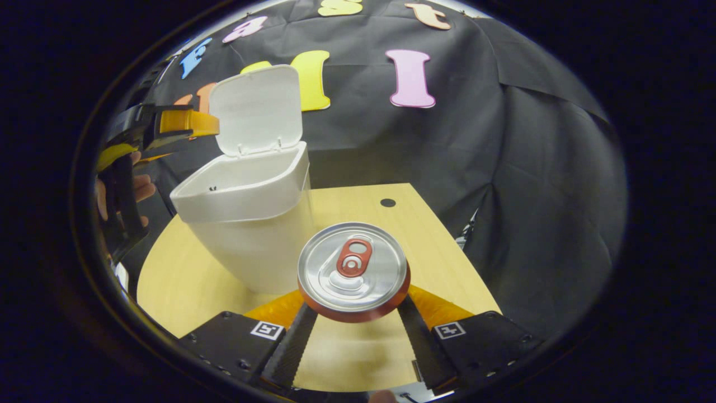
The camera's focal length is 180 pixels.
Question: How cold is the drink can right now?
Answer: Can't tell from a photo.

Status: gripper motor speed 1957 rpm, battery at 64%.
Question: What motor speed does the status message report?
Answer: 1957 rpm

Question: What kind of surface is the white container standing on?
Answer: It is standing on a light wood-coloured tabletop.

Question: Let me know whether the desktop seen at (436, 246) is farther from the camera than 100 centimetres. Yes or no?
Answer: No.

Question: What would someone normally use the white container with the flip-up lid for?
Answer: Holding trash.

